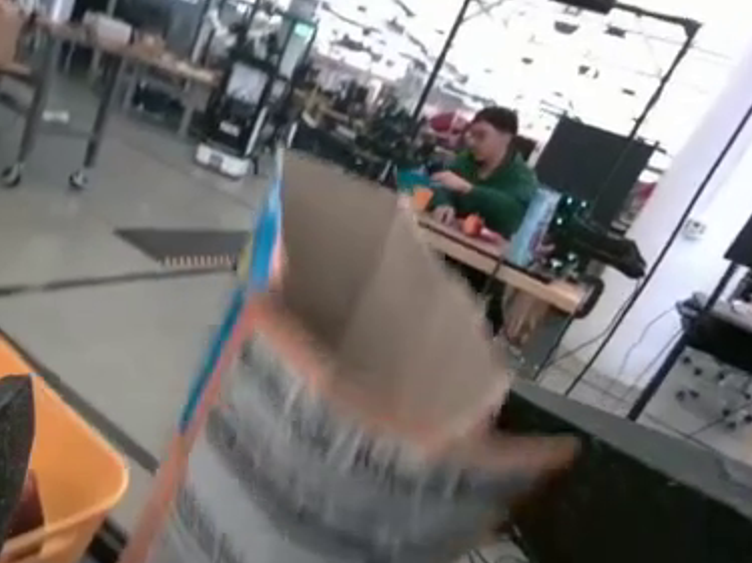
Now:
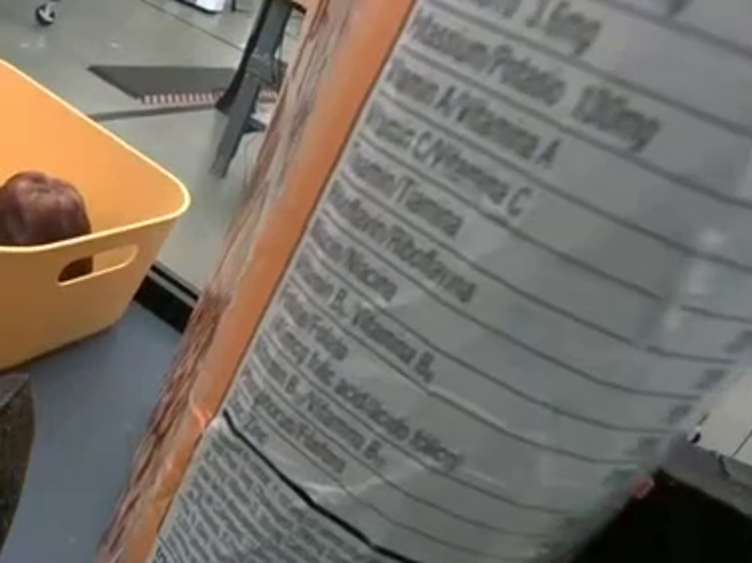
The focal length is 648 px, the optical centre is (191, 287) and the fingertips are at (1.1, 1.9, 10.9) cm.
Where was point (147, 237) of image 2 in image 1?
[86, 522]
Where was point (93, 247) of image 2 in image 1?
[35, 542]
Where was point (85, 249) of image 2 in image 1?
[28, 545]
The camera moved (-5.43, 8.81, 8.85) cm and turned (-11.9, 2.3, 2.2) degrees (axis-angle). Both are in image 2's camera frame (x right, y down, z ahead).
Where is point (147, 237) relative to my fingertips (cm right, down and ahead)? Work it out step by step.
Match in image 1: (86, 522)
Lens distortion: small
Corrected for the turn = (86, 522) rotated by (11.9, -2.3, -2.2) degrees = (71, 384)
Disparity in y = 384 - 237 = 147 px
Pixels from centre = 384 - 287 = 97 px
Depth = (focal length * move down - pixels from centre * move ahead) / disparity = (648 * 8.81 - 97 * 8.85) / 147 = (5708.88 - 858.45) / 147 = 4850.43 / 147 = 33.0 cm
Right of the camera = (x - centre x) * depth / focal length = (147 - 191) * 33.0 / 648 = -2.2 cm
Down from the camera = (y - centre y) * depth / focal length = (237 - 287) * 33.0 / 648 = -2.5 cm
From the fingertips = (right, down, depth) - fingertips = (-2.2, -2.5, 33.0) - (1.1, 1.9, 10.9) = (-3.3, -4.4, 22.1) cm
Between the fingers? no
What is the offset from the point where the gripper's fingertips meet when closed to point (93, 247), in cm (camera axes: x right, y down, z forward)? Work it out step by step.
Match in image 1: (35, 542)
Lens distortion: small
Corrected for the turn = (35, 542) rotated by (11.9, -2.3, -2.2) degrees = (24, 404)
Disparity in y = 404 - 247 = 157 px
Pixels from centre = 404 - 287 = 117 px
Depth = (focal length * move down - pixels from centre * move ahead) / disparity = (648 * 8.81 - 117 * 8.85) / 157 = (5708.88 - 1035.45) / 157 = 4673.43 / 157 = 29.8 cm
Right of the camera = (x - centre x) * depth / focal length = (93 - 191) * 29.8 / 648 = -4.5 cm
Down from the camera = (y - centre y) * depth / focal length = (247 - 287) * 29.8 / 648 = -1.8 cm
From the fingertips = (right, down, depth) - fingertips = (-4.5, -1.8, 29.8) - (1.1, 1.9, 10.9) = (-5.6, -3.7, 18.9) cm
Between the fingers? no
